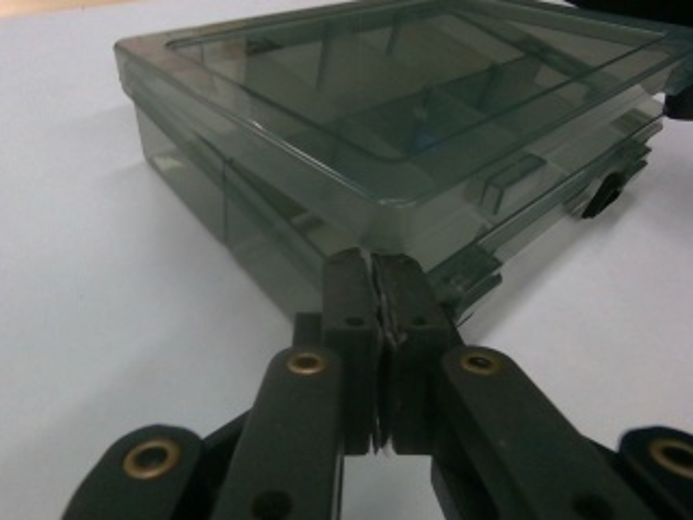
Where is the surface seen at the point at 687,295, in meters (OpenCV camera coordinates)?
(0.140, 0.015, 0.200)

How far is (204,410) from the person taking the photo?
126 millimetres

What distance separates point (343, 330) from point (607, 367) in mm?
131

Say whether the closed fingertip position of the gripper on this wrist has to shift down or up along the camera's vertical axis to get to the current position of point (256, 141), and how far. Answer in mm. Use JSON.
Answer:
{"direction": "up", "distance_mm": 35}

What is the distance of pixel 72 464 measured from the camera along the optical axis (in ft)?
0.36

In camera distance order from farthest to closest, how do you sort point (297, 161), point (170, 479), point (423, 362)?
point (297, 161)
point (423, 362)
point (170, 479)

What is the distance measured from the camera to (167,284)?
0.15m

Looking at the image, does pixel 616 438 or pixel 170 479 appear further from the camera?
pixel 616 438

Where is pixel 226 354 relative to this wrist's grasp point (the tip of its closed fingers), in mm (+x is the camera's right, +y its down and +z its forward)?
(-39, 21, 25)

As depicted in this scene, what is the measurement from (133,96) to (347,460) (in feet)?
0.46

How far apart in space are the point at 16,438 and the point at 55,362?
0.070 ft

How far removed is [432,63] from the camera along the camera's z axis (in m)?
0.22

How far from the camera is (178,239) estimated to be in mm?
164

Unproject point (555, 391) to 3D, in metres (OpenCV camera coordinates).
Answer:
(0.067, 0.042, 0.155)

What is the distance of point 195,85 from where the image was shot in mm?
139

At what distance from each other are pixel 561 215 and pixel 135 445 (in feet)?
0.63

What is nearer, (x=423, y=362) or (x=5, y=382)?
(x=423, y=362)

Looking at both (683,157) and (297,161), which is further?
(683,157)

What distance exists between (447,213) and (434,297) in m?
0.02

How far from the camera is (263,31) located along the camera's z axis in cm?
19.1

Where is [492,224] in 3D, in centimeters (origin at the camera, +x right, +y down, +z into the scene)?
(3.7, -0.9, 12.3)

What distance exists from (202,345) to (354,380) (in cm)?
7.8

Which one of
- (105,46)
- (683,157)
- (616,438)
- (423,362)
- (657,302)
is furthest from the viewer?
(683,157)

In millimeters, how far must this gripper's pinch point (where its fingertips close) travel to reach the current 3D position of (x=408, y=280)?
27

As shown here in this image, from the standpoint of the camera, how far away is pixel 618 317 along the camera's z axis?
0.601 ft

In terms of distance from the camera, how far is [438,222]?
0.323 ft

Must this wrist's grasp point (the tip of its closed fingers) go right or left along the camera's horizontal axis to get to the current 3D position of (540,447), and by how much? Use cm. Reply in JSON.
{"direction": "right", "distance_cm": 1.9}
